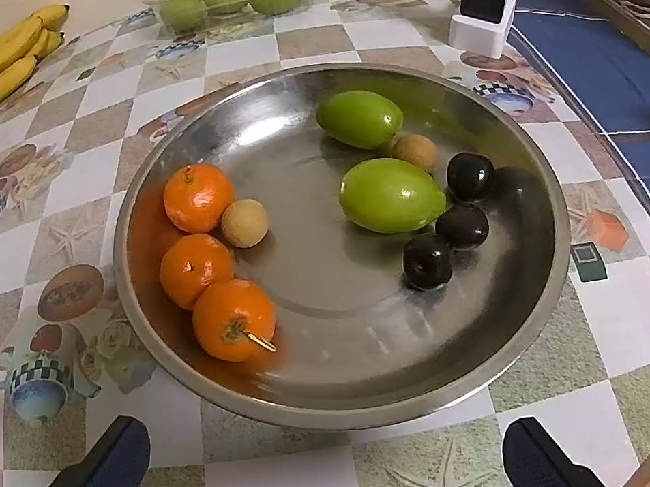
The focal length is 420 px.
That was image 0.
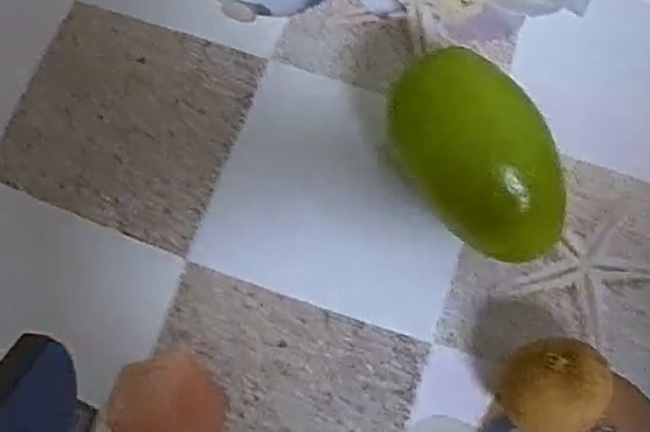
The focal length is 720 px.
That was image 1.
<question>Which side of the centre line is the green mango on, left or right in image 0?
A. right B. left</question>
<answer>B.</answer>
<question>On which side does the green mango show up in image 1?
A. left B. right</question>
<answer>B.</answer>
